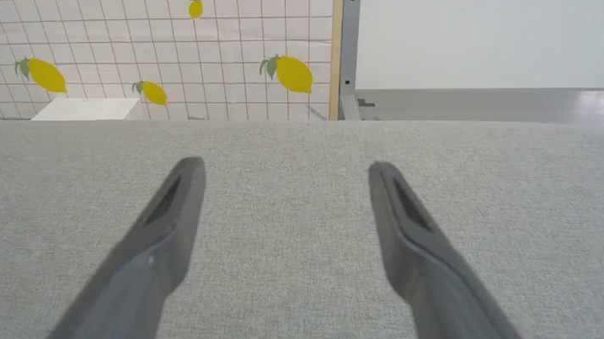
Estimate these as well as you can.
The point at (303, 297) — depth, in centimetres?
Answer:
24.9 cm.
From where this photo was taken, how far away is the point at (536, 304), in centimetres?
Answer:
25.3 cm.
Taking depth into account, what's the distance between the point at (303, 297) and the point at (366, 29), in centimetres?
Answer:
90.3 cm.
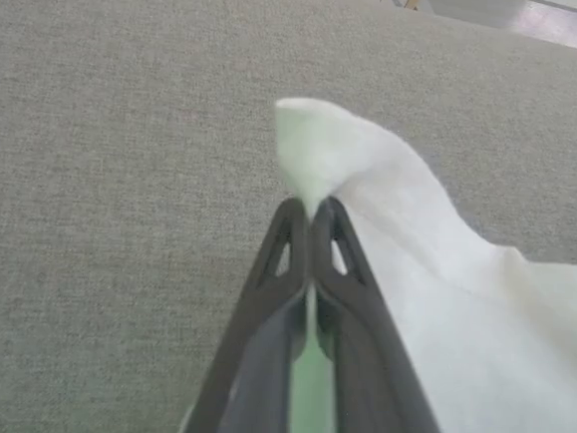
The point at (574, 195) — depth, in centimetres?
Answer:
23.1 cm.
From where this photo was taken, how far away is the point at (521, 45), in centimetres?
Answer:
32.9 cm.
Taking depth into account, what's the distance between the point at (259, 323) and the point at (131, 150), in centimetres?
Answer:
12.0 cm.
